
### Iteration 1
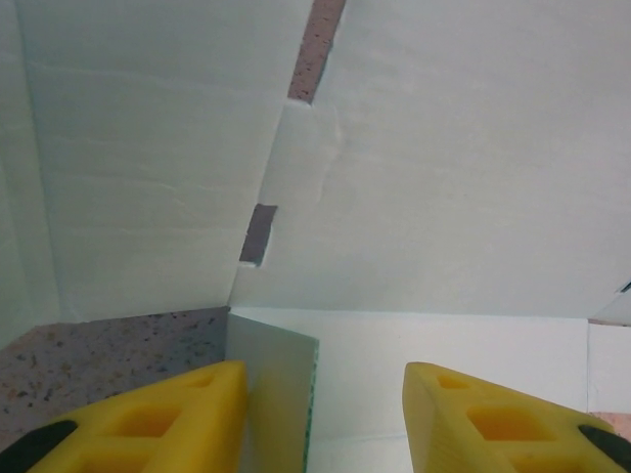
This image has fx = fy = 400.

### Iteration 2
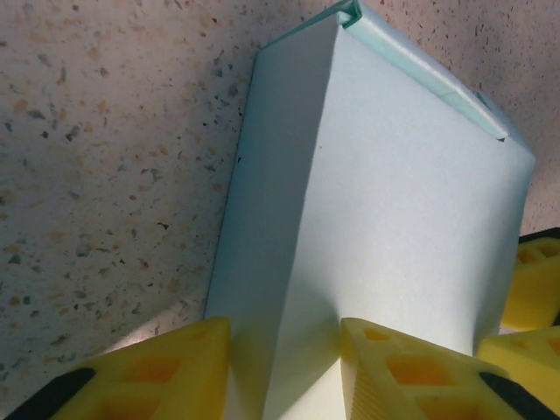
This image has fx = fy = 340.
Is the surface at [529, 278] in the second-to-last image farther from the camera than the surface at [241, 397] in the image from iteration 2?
yes

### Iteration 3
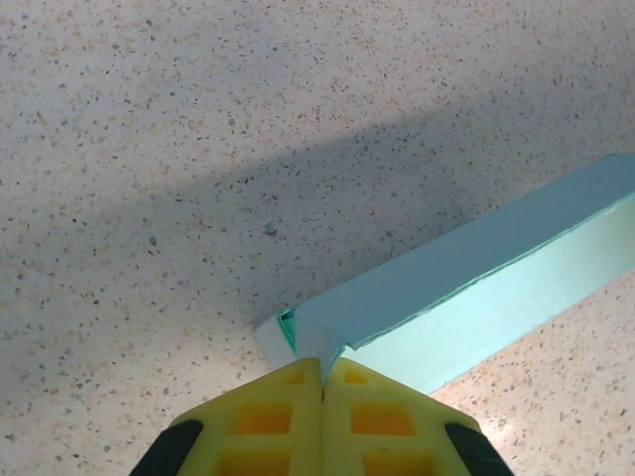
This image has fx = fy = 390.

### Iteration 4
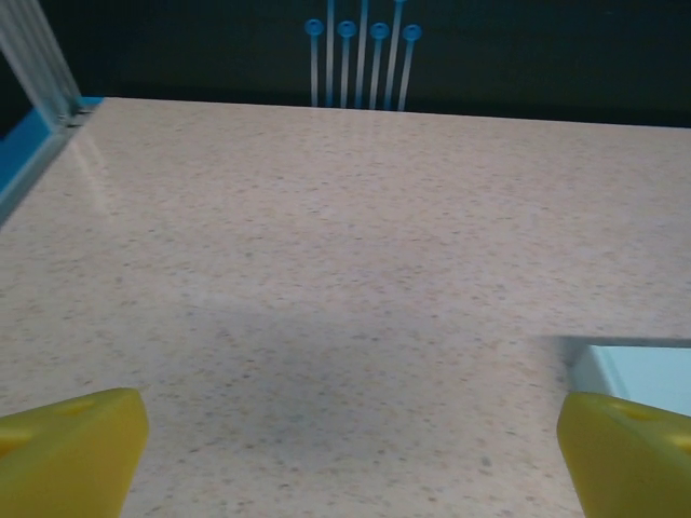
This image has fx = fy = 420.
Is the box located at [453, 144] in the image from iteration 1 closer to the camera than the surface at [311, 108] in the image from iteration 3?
yes
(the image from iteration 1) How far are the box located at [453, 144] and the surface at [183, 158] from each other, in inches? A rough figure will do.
2 inches
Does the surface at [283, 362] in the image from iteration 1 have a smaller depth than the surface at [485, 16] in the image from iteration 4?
yes
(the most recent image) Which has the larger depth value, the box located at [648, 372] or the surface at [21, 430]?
the box located at [648, 372]
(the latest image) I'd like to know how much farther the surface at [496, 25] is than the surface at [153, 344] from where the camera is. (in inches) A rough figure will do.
7 inches
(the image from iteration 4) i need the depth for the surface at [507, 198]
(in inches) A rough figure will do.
17 inches
